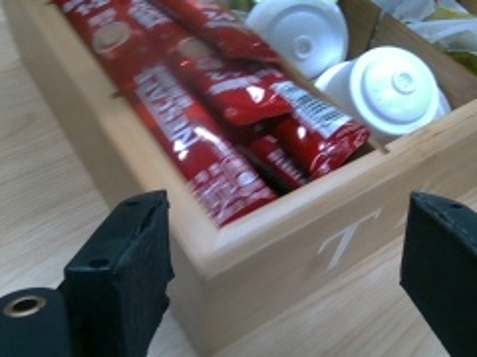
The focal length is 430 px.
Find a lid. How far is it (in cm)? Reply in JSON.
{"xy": [394, 90], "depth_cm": 16.0}
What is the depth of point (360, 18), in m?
0.224
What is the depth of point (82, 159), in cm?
22.0
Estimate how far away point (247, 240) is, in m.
0.126
